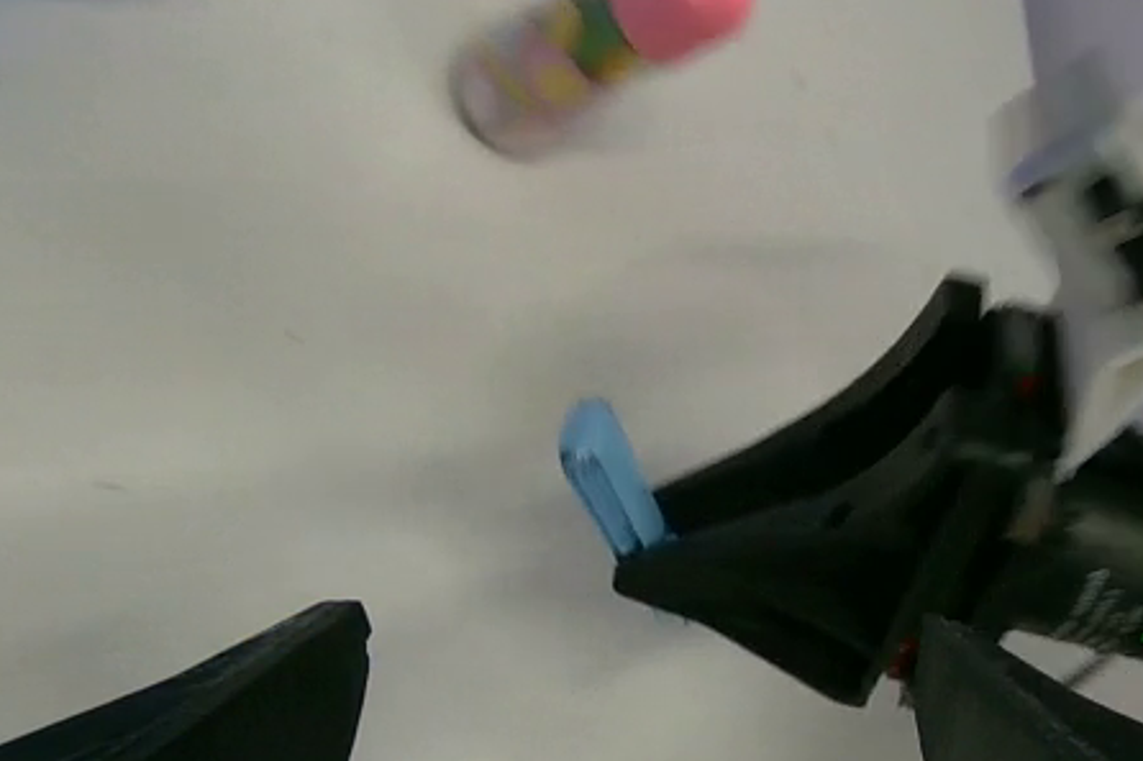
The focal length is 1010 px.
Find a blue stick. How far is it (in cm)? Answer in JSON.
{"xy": [606, 472], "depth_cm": 28.3}
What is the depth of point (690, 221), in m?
0.479
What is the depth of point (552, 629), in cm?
41.0
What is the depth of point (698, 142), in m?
0.486
